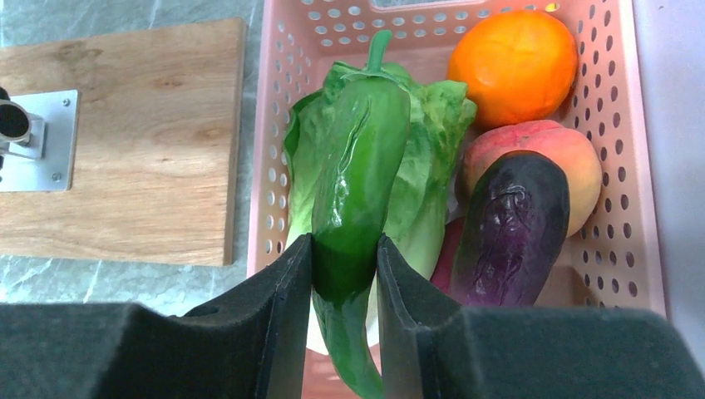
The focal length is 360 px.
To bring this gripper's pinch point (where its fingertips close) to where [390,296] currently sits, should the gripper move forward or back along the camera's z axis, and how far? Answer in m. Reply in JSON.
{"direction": "back", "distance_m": 0.066}

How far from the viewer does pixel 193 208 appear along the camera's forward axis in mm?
310

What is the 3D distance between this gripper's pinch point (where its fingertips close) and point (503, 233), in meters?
0.071

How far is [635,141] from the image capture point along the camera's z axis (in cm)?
17.9

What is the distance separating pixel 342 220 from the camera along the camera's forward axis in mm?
127

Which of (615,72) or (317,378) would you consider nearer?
(615,72)

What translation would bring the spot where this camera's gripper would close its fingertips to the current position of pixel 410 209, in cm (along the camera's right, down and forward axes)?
(3.0, -1.3, 2.0)

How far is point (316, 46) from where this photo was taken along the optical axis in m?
0.291

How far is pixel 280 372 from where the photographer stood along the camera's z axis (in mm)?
78

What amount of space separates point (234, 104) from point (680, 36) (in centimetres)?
29.6

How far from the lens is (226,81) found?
317 millimetres

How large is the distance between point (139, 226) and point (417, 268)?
0.843ft

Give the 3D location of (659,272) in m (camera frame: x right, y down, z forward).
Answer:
(0.143, 0.035, 0.170)

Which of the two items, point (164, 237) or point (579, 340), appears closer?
point (579, 340)

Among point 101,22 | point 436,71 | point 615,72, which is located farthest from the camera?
point 101,22

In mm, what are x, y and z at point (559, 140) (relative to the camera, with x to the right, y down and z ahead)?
(109, -31, 194)

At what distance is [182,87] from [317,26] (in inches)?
5.73

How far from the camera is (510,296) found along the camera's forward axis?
0.167m

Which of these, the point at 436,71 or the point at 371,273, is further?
the point at 436,71

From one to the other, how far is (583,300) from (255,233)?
21.1 centimetres

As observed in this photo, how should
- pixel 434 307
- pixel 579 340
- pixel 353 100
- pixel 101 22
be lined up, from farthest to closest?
pixel 101 22
pixel 353 100
pixel 434 307
pixel 579 340

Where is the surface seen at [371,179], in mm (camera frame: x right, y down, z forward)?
(4, -7, 126)

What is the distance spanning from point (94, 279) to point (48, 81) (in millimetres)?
209

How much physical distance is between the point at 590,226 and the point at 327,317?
179 millimetres

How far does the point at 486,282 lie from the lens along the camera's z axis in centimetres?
17.1

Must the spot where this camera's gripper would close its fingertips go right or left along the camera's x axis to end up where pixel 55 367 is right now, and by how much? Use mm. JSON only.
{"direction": "left", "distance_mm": 20}

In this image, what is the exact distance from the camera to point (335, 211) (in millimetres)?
128
